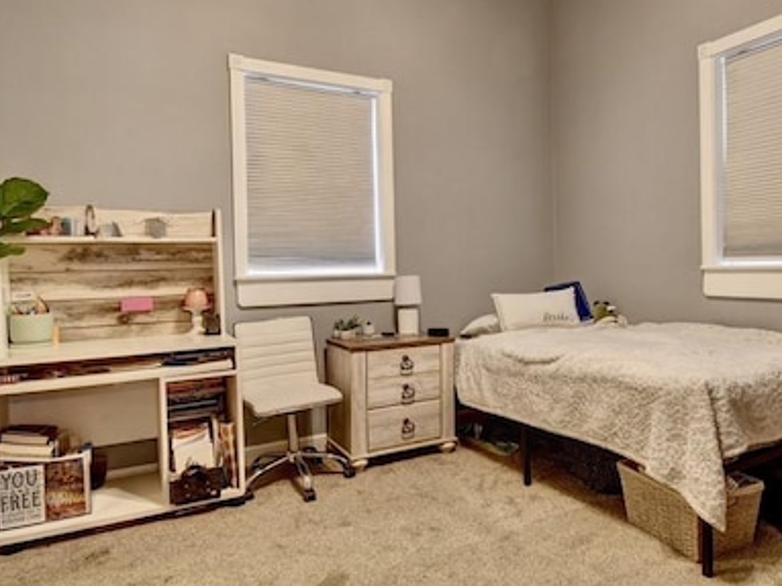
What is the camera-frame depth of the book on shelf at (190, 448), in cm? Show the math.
Edge pixels: (182, 422), (182, 473)
Physical span across the line of sight ≈ 23.0 cm
Apparent span = 473 - 422 = 51 px
Focal length ≈ 590 px
Depth = focal length × physical span / apparent span = 590 × 23.0 / 51 = 266.1 cm
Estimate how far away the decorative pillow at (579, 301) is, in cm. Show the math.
Edge pixels: (548, 285), (591, 320)
Physical span across the line of sight ≈ 37.0 cm
Apparent span = √((591 - 548)² + (320 - 285)²) = 55 px
Depth = focal length × physical span / apparent span = 590 × 37.0 / 55 = 396.9 cm
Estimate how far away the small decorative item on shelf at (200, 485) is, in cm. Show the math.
Edge pixels: (168, 488), (225, 478)
Physical span across the line of sight ≈ 25.3 cm
Apparent span = √((225 - 168)² + (488 - 478)²) = 58 px
Depth = focal length × physical span / apparent span = 590 × 25.3 / 58 = 257.4 cm
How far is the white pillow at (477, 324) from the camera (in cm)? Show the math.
Edge pixels: (459, 332), (499, 323)
Physical span across the line of sight ≈ 25.5 cm
Apparent span = √((499 - 459)² + (332 - 323)²) = 41 px
Depth = focal length × physical span / apparent span = 590 × 25.5 / 41 = 367.0 cm
